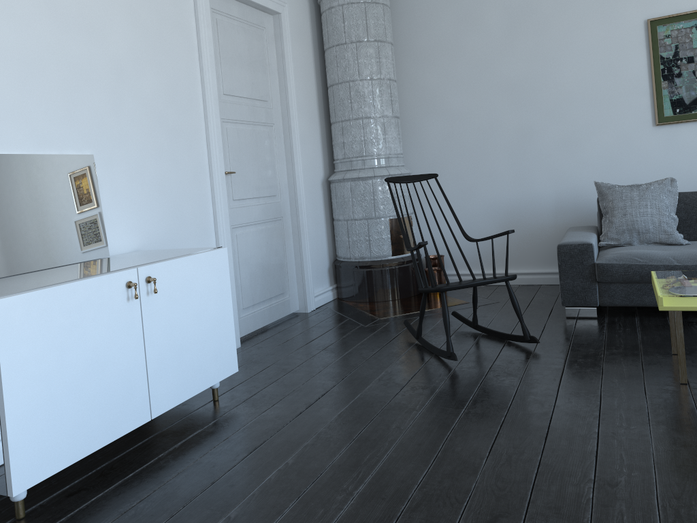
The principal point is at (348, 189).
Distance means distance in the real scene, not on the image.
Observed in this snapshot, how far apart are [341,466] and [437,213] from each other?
11.2 feet

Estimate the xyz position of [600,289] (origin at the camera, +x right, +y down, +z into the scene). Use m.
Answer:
(1.58, 0.62, 3.75)

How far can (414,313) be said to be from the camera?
4.36 m

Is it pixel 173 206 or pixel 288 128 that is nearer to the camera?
pixel 173 206

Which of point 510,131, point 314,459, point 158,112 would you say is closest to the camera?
point 314,459

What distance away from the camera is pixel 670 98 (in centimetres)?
455

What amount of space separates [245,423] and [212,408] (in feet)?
0.92

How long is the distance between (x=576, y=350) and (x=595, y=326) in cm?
50

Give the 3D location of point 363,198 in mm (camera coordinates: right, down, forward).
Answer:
(125, 69, 4896)

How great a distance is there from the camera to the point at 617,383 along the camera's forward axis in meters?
2.66

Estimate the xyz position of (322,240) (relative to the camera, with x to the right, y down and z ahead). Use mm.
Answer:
(-222, 424, 5076)

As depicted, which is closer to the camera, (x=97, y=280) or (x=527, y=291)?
(x=97, y=280)

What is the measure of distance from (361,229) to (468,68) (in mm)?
1671

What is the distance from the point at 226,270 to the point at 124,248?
1.91 feet

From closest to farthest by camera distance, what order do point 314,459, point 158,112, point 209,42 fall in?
point 314,459 < point 158,112 < point 209,42

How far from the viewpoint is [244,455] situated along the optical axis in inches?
89.5

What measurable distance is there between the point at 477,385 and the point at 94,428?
1638mm

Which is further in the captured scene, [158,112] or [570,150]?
[570,150]

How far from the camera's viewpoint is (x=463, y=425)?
236 cm

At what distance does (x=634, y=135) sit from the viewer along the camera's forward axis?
184 inches

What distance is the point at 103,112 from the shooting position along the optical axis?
9.88 ft

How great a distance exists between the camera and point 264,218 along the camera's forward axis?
4.38 meters

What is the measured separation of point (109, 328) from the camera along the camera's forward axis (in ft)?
7.33
